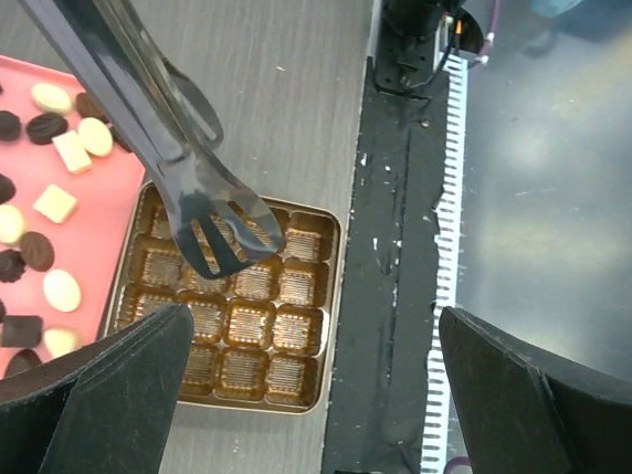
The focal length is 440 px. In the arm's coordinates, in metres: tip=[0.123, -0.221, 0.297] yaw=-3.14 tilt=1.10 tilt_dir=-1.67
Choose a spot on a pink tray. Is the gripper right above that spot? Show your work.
Pink tray: pixel (87, 242)
Where the gripper would land: (261, 340)
Offset right in the image ≈ -0.162 m
Offset up in the image ≈ 0.087 m
Image right, in the arm's axes = (cos(yaw), sin(yaw)) = (cos(-3.14), sin(-3.14)) = (-1.000, -0.002)
Image up, in the arm's axes = (-sin(yaw), cos(yaw)) = (0.002, -1.000)
Move = offset right · image right + offset up · image up = -0.162 · (-1.000, -0.002) + 0.087 · (0.002, -1.000) = (0.162, -0.087) m
Goal = tip + move = (0.123, -0.221) + (0.162, -0.087) = (0.285, -0.308) m
Length of the move = √(0.162² + (-0.087)²) = 0.184 m
Lined up (within 0.02 m)? 0.184 ≥ 0.02, so no
